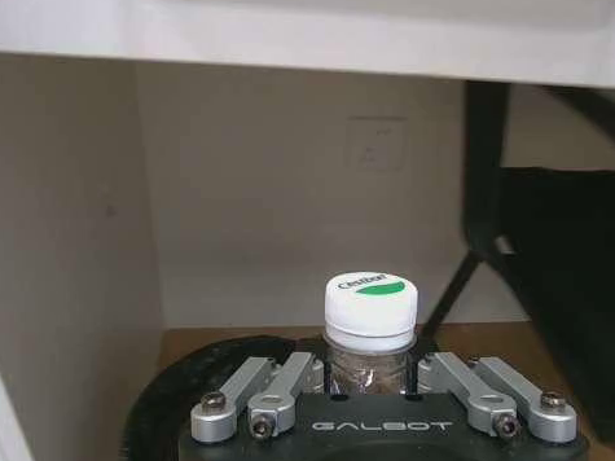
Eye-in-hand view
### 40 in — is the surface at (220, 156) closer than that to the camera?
Yes.

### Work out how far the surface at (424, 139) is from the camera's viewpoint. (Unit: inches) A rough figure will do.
About 30 in.

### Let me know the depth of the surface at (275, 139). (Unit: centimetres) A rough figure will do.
About 76 cm.

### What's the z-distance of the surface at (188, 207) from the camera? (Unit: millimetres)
About 812 mm.

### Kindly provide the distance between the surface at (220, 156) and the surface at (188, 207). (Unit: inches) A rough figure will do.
About 4 in.

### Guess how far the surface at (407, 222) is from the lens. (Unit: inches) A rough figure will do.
About 33 in.

